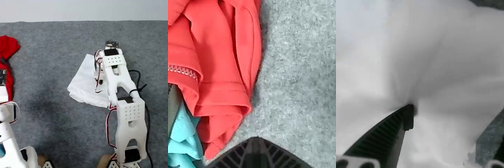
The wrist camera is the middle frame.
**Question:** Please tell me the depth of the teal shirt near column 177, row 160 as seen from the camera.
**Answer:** I'd estimate 21.6 centimeters.

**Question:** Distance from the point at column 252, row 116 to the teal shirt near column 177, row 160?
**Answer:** Roughly 6.9 centimeters.

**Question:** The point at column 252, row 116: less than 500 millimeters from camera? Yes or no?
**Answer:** yes

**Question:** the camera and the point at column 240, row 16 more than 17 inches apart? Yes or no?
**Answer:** no

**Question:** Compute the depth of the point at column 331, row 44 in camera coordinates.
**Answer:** Close to 21.2 centimeters.

